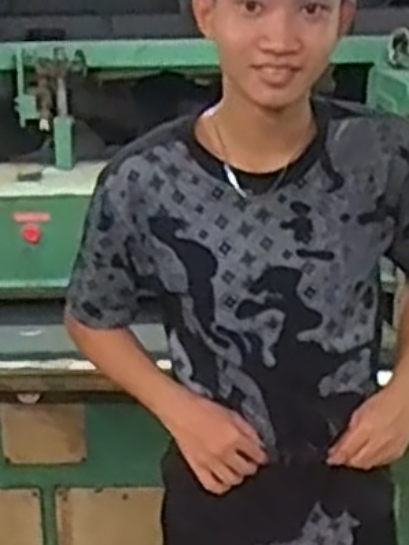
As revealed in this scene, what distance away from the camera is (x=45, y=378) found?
1.98 metres

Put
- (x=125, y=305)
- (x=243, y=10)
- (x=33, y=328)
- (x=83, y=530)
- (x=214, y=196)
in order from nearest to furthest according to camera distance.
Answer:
(x=243, y=10)
(x=214, y=196)
(x=125, y=305)
(x=33, y=328)
(x=83, y=530)

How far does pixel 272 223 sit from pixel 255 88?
7.72 inches

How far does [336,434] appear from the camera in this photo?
1327 mm

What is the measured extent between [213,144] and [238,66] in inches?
5.64

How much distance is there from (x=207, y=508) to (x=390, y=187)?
1.855 feet

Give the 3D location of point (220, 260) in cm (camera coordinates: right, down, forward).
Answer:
(2.0, -1.5, 125.5)

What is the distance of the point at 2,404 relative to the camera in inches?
88.23

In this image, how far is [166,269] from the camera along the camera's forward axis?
1276 millimetres

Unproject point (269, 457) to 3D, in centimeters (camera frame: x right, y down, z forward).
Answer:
(9.0, 25.5, 133.2)

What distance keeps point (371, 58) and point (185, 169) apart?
126.8 centimetres

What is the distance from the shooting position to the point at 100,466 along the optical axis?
7.630 ft

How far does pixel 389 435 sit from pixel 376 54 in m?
1.33

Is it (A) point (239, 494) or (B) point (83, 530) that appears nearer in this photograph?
(A) point (239, 494)

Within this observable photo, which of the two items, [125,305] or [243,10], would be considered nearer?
[243,10]

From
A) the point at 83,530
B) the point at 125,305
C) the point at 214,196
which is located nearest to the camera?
the point at 214,196

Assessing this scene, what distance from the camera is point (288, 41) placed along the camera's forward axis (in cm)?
110.8

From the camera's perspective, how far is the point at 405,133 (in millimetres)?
1280

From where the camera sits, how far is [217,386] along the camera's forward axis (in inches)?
52.45

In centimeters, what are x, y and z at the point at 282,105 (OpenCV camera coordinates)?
(8.9, -19.3, 116.7)

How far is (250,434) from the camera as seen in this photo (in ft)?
4.32

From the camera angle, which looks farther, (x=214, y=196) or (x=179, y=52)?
(x=179, y=52)

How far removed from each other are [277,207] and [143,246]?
0.628ft
